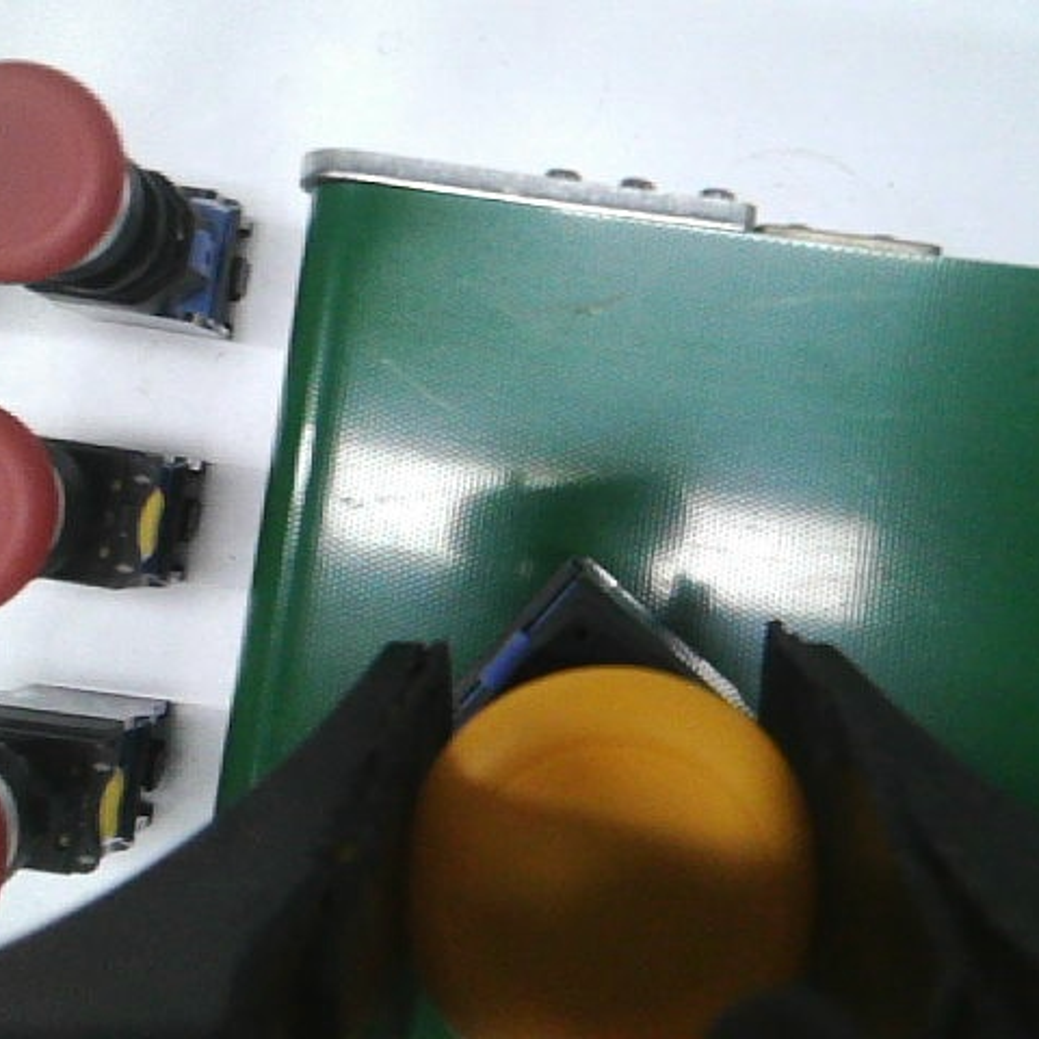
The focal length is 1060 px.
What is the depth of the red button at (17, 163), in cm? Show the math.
True size: about 3.7 cm
Endpoints: (17, 61), (17, 280)
Size in the image = 280 - 61 = 219 px
Distance from the camera = focal length * true size / size in the image = 1060 * 3.7 / 219 = 17.9 cm
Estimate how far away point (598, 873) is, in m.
0.098
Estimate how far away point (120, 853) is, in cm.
24.5
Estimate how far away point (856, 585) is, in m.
0.181
